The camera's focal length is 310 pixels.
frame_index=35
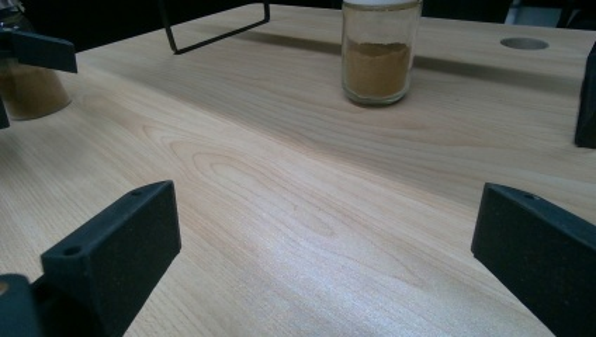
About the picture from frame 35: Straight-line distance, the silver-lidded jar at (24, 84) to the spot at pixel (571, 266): 54.9cm.
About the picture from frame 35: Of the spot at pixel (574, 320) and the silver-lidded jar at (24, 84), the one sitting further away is the silver-lidded jar at (24, 84).
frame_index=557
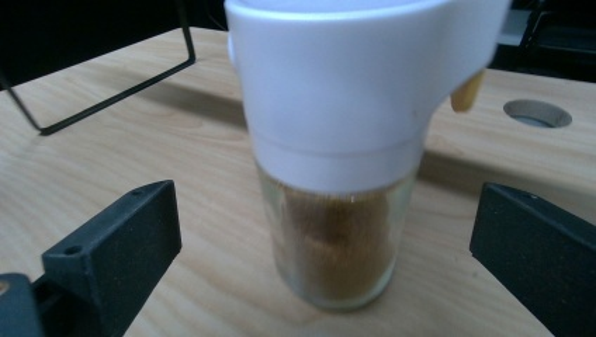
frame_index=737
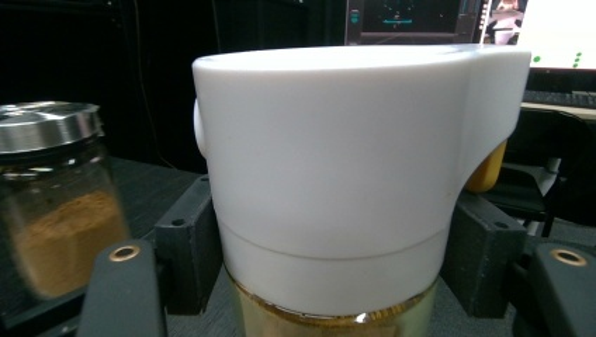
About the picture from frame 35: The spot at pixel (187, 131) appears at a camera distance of 36.5cm.
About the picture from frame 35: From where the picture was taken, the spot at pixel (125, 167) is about 31.4cm away.
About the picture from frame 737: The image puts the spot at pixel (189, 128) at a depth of 122.5cm.
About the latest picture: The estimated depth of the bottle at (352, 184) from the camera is 5.4cm.
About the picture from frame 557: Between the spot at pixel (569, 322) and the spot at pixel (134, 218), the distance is 10.2cm.
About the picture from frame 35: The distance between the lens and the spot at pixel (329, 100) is 41.0cm.
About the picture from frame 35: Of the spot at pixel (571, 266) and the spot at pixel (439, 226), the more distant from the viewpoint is the spot at pixel (439, 226).
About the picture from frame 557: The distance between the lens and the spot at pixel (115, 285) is 6.5cm.
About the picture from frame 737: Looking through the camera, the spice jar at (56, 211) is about 15.4cm away.
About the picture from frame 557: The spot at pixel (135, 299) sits 7.2cm from the camera.
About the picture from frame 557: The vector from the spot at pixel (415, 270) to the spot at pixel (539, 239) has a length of 12.4cm.
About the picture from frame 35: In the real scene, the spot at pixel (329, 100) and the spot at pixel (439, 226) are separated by 23.4cm, point to point.
